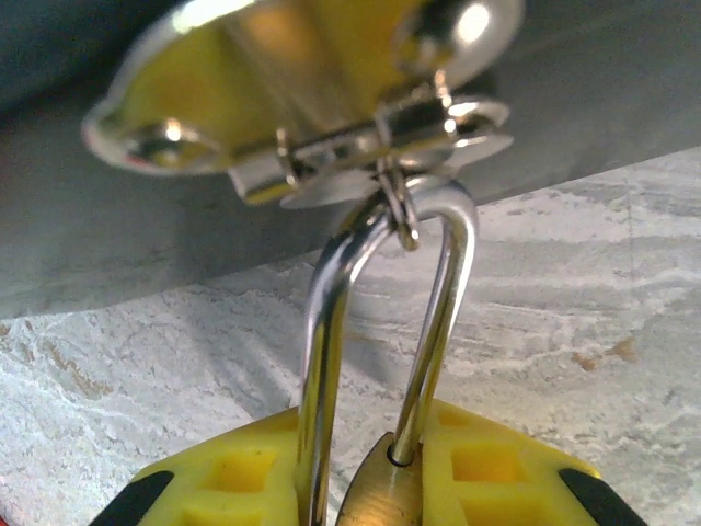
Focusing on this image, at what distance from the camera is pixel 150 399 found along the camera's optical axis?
0.133m

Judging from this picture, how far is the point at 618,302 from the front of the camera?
0.086 m

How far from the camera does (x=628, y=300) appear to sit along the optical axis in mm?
86

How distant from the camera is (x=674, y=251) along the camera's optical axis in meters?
0.083

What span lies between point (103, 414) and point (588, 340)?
0.478 feet

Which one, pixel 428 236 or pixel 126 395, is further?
pixel 126 395

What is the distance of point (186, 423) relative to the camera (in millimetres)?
128

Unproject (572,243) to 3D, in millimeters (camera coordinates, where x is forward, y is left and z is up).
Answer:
(90, -45, 4)

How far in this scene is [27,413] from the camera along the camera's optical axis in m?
0.155

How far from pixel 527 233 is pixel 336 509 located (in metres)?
0.083

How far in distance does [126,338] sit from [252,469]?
8.7cm

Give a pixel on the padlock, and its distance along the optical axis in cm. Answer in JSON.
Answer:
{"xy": [378, 506], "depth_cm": 7.2}

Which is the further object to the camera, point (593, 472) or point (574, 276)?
point (574, 276)

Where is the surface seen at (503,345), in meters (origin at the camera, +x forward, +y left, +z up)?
(0.095, -0.033, -0.018)

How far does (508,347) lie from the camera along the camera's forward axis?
0.309 feet

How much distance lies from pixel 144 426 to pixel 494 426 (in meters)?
0.111

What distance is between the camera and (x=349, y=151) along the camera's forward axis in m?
0.051

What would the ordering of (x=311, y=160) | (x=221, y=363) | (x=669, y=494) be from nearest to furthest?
(x=311, y=160)
(x=669, y=494)
(x=221, y=363)
